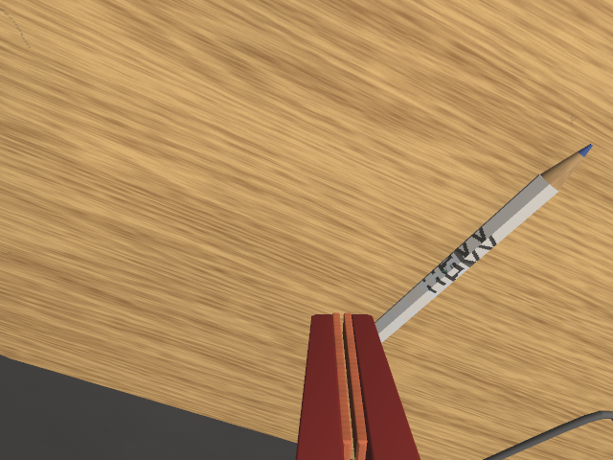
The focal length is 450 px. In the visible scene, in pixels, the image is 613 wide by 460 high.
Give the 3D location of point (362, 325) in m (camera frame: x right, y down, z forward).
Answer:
(0.015, 0.026, 0.120)

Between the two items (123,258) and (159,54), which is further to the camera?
(123,258)

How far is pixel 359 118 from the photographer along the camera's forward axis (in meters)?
0.140

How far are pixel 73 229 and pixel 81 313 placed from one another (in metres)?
0.046

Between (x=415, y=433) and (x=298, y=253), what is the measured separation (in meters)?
0.132

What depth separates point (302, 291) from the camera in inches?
7.18

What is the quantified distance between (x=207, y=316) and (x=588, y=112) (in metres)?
0.159

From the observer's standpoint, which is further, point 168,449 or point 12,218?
point 168,449

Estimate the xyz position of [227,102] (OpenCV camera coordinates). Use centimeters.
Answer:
(-2.5, -4.0, 13.9)

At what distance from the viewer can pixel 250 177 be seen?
0.154m

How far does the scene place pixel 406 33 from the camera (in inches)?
4.95

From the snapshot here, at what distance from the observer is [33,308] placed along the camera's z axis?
0.639ft

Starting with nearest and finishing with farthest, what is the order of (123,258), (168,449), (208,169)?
(208,169) < (123,258) < (168,449)

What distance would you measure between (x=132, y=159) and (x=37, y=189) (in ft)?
0.129

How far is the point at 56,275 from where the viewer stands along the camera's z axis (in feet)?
0.602

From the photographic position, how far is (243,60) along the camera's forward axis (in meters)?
0.132

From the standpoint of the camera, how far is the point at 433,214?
0.159 meters
